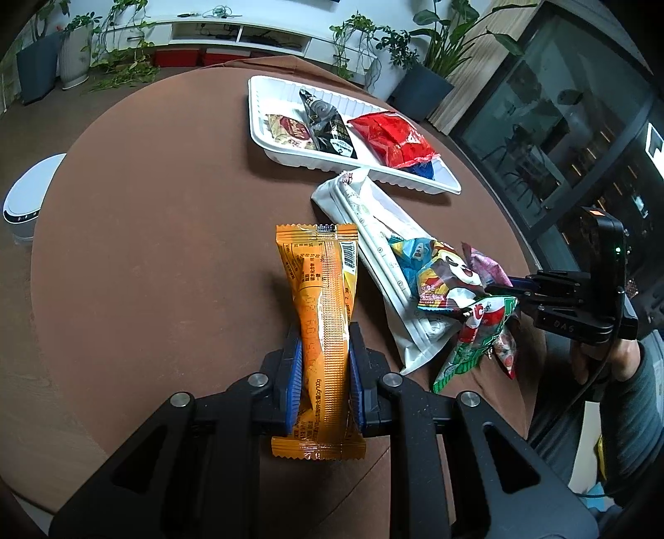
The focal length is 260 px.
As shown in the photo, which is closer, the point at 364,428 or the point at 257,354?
the point at 364,428

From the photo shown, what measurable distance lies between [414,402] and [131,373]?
6.21 inches

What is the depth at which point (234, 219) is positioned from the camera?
8.06 inches

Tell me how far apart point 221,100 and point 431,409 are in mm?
425

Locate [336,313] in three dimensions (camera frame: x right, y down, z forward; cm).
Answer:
(0.6, 2.0, 10.7)

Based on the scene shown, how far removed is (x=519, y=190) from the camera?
2.118 metres

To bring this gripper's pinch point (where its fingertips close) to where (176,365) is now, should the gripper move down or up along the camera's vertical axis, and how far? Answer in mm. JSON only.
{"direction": "down", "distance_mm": 28}

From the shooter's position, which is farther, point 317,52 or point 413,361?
point 317,52

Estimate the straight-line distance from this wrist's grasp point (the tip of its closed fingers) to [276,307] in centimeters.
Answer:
5.9

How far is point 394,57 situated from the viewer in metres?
1.546

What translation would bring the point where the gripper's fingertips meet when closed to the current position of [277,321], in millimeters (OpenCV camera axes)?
(-32, 5, 42)

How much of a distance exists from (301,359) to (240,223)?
144 millimetres

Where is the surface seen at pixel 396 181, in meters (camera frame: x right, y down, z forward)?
(0.089, -0.102, 0.290)

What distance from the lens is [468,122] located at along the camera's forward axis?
2.262m

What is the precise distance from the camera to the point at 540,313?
0.171 m

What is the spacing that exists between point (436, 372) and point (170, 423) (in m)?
0.201

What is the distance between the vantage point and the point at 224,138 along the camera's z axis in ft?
0.844

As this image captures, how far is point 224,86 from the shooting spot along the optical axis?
332 millimetres

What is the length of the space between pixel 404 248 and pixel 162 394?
20.8 cm

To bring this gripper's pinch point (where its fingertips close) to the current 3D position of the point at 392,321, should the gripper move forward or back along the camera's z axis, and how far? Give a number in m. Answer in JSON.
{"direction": "forward", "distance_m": 0.042}

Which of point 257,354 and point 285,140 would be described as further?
point 285,140

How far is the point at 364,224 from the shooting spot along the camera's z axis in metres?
0.192

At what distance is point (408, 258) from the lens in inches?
7.72

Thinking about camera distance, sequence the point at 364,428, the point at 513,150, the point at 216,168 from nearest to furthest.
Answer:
the point at 364,428, the point at 216,168, the point at 513,150

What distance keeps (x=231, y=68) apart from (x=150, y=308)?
19.73 inches

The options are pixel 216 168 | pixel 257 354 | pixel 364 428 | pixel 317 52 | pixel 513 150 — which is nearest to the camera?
pixel 364 428

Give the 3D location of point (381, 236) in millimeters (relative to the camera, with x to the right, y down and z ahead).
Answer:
(44, -22, 190)
